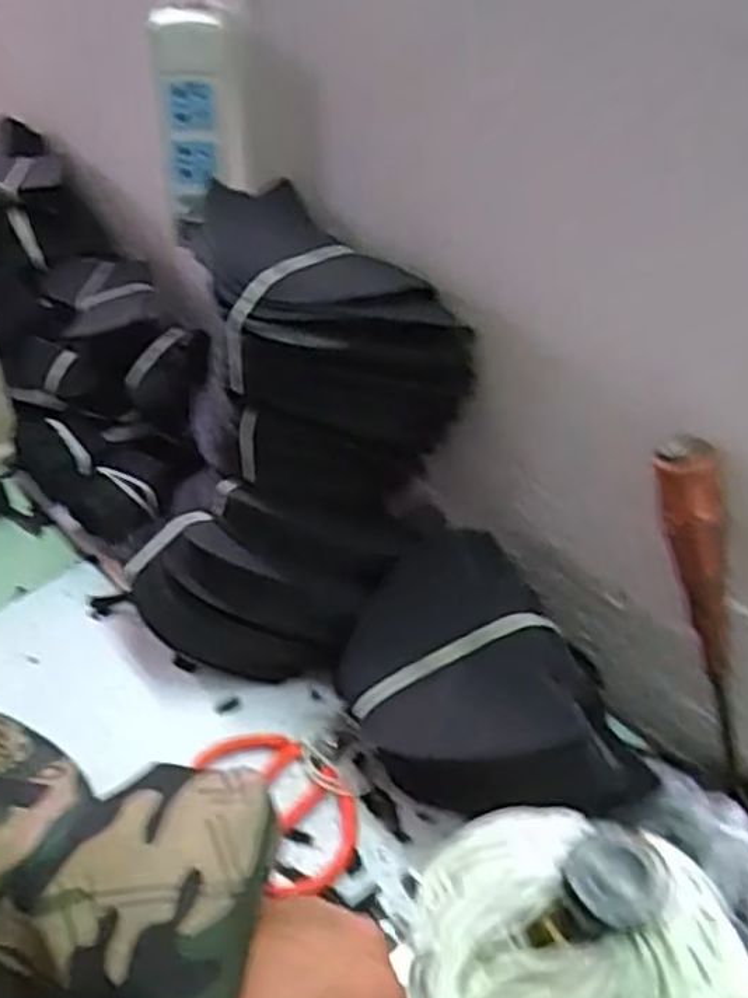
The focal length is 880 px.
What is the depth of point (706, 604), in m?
0.505
